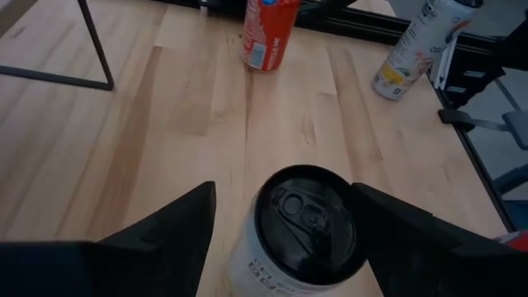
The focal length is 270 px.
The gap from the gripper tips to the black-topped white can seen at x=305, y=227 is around 18 millimetres.
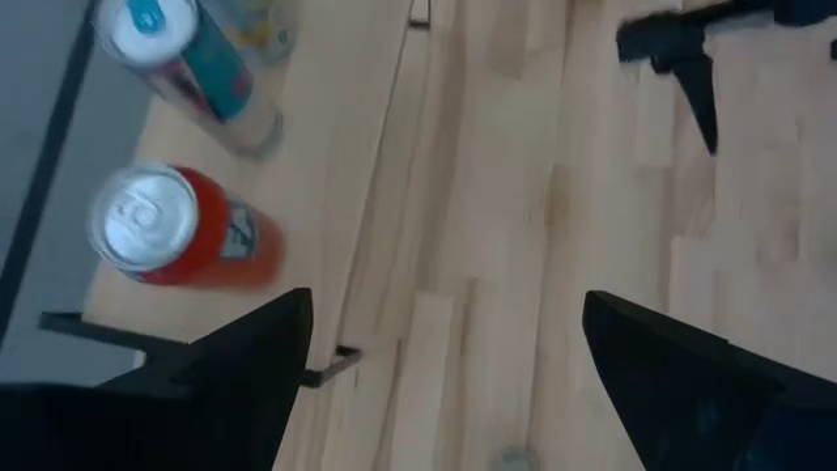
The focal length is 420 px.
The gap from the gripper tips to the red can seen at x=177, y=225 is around 164 millimetres.
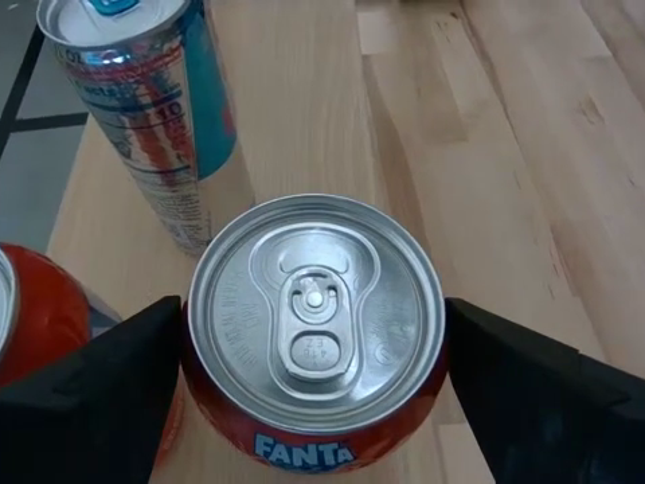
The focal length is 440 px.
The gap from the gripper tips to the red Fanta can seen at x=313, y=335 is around 20 millimetres.
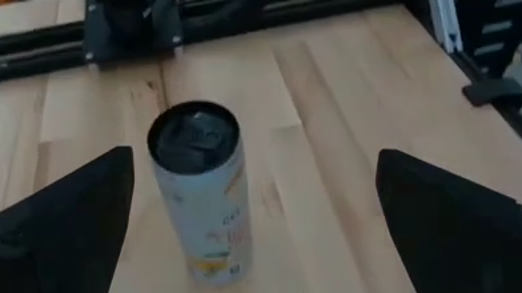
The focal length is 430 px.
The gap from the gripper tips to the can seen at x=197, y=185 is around 135 millimetres.
